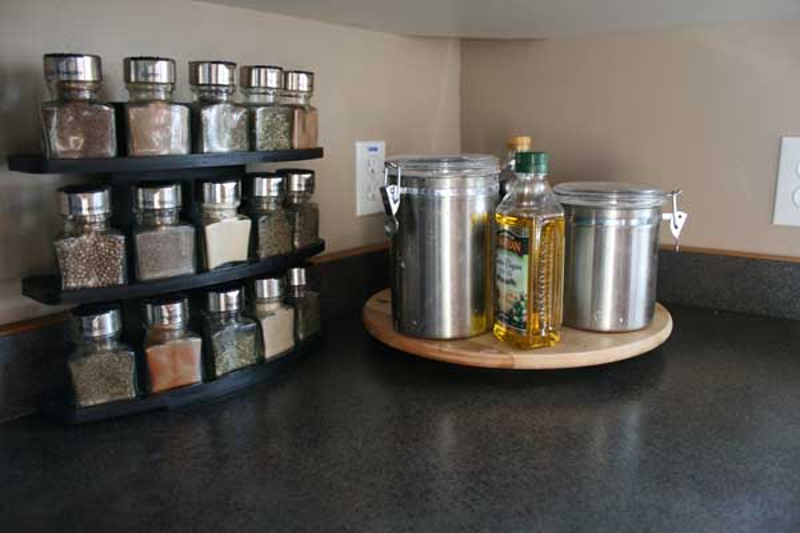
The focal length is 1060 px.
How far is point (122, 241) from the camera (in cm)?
108.8
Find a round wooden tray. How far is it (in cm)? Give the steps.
Location: (511, 356)
Endpoints: (367, 329), (658, 345)
Size in pixels = √((658 - 367)² + (345 - 329)²) = 291 px
True size ≈ 33.9 cm
Depth = focal length × true size / size in pixels = 1060 × 33.9 / 291 = 123.5 cm
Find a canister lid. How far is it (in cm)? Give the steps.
Location: (610, 195)
Endpoints: (554, 191), (666, 197)
Size in pixels = √((666 - 554)² + (197 - 191)²) = 112 px
True size ≈ 13.4 cm
Depth = focal length × true size / size in pixels = 1060 × 13.4 / 112 = 126.8 cm
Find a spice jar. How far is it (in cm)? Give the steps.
Location: (76, 109)
Endpoints: (67, 53), (83, 157)
Size in pixels = √((83 - 67)² + (157 - 53)²) = 105 px
True size ≈ 10.5 cm
Depth = focal length × true size / size in pixels = 1060 × 10.5 / 105 = 106.0 cm
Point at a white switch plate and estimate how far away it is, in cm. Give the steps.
Location: (370, 176)
Endpoints: (367, 213), (371, 141)
Size in pixels = √((371 - 367)² + (213 - 141)²) = 72 px
True size ≈ 10.4 cm
Depth = focal length × true size / size in pixels = 1060 × 10.4 / 72 = 153.1 cm
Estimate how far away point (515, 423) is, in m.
1.134
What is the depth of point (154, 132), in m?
1.089
